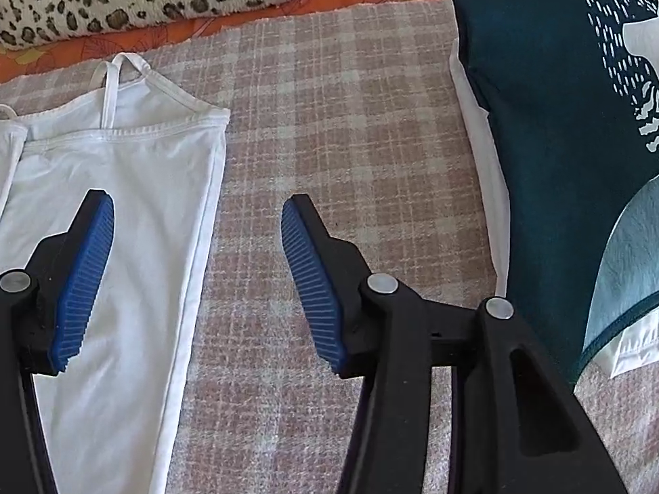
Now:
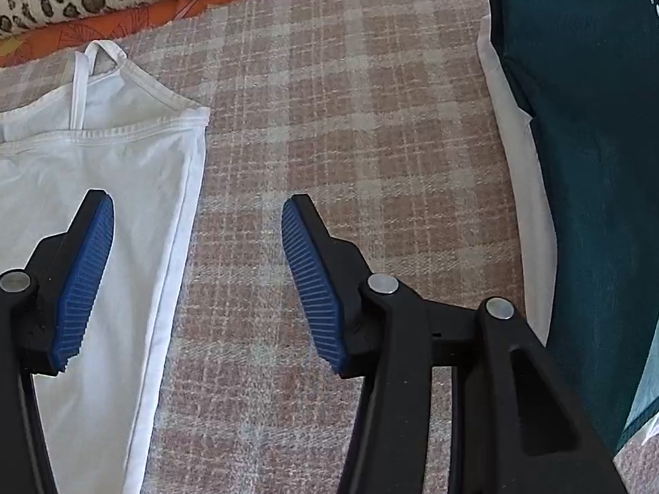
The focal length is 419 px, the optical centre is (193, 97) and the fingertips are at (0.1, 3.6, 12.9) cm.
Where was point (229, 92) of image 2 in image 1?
[244, 98]
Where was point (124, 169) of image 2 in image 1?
[155, 161]
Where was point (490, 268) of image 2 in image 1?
[462, 233]
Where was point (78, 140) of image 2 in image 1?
[109, 138]
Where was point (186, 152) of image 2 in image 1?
[211, 145]
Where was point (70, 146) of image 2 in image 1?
[101, 143]
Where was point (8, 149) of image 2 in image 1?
[37, 146]
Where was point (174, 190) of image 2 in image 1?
[201, 176]
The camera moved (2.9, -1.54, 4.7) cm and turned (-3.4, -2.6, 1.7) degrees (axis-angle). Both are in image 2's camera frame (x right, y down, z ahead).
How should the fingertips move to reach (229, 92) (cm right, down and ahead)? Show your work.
Same point in image 1: (244, 98)
Lens distortion: small
Without the rotation = (244, 98) rotated by (3.4, 2.6, -1.7) degrees = (263, 71)
Shift in x = 263 - 229 = 34 px
Pixels from centre = 263 - 193 = 70 px
Depth = (focal length * move right - pixels from centre * move ahead) / shift = (419 * 2.9 - 70 * 4.7) / 34 = (1215.1 - 329) / 34 = 886.1 / 34 = 26.1 cm
Right of the camera = (x - centre x) * depth / focal length = (229 - 193) * 26.1 / 419 = 2.2 cm
Down from the camera = (y - centre y) * depth / focal length = (92 - 97) * 26.1 / 419 = -0.3 cm
Offset = (right, down, depth) - fingertips = (2.2, -0.3, 26.1) - (0.1, 3.6, 12.9) = (2.1, -3.9, 13.2) cm
Would the fingertips close on that exact spot? no
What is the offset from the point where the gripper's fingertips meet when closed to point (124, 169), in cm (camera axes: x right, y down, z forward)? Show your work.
Same point in image 1: (155, 161)
Lens distortion: small
Without the rotation = (155, 161) rotated by (3.4, 2.6, -1.7) degrees = (176, 136)
Shift in x = 176 - 124 = 52 px
Pixels from centre = 176 - 193 = -17 px
Depth = (focal length * move right - pixels from centre * move ahead) / shift = (419 * 2.9 - (-17) * 4.7) / 52 = (1215.1 - (-79.9)) / 52 = 1295 / 52 = 24.9 cm
Right of the camera = (x - centre x) * depth / focal length = (124 - 193) * 24.9 / 419 = -4.1 cm
Down from the camera = (y - centre y) * depth / focal length = (169 - 97) * 24.9 / 419 = 4.3 cm
Offset = (right, down, depth) - fingertips = (-4.1, 4.3, 24.9) - (0.1, 3.6, 12.9) = (-4.2, 0.7, 12.0) cm
Would the fingertips close on that exact spot? no
